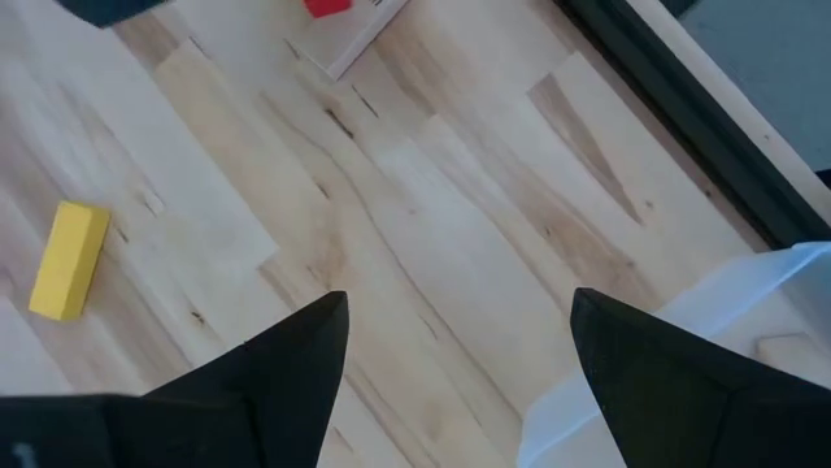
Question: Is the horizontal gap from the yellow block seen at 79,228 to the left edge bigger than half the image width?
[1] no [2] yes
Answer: 1

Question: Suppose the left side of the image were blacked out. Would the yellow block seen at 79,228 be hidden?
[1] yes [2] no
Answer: 1

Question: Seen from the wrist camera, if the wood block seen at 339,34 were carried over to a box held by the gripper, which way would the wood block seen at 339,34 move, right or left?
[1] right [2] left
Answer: 1

